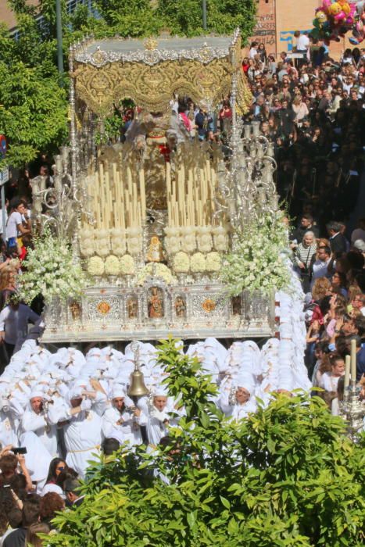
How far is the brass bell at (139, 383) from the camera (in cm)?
1682.8
